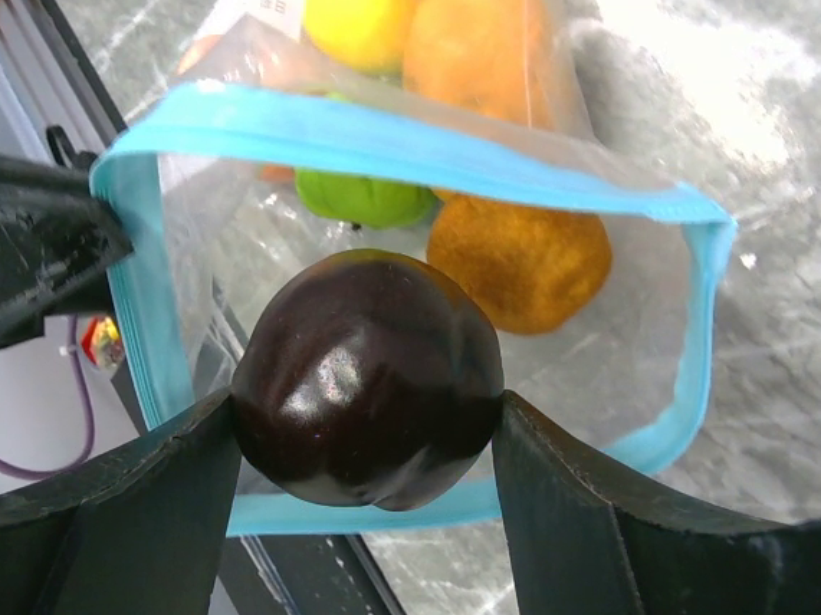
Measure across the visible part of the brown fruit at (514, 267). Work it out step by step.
Actual size ~ 6.3 cm
Edges: (427, 255), (604, 281)
Size in the image = sqrt((604 - 427)**2 + (281 - 255)**2) = 179 px
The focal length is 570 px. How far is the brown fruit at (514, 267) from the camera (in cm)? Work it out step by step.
Distance = focal length * actual size / size in the image = 570 * 6.3 / 179 = 20.1 cm
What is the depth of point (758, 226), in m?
0.218
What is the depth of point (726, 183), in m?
0.222
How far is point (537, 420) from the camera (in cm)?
11.6
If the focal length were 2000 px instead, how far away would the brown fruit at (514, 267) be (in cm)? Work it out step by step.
Distance = focal length * actual size / size in the image = 2000 * 6.3 / 179 = 70.4 cm
